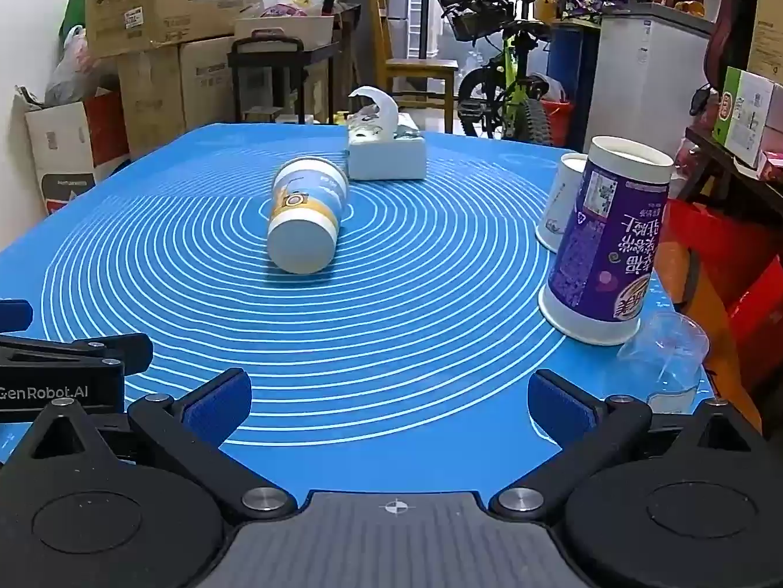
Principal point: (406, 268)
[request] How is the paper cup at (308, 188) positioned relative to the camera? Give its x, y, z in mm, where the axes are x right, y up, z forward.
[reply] -66, 63, 316
